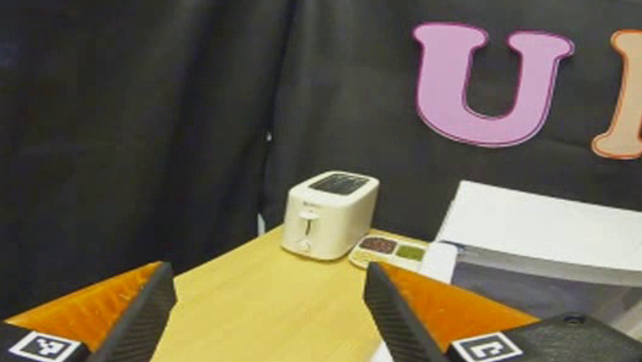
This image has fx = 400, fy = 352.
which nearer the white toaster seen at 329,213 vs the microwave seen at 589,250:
The microwave.
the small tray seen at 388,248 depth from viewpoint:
79.1 centimeters.
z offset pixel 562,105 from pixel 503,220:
17.2 centimeters.
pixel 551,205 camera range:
50.4 centimeters.
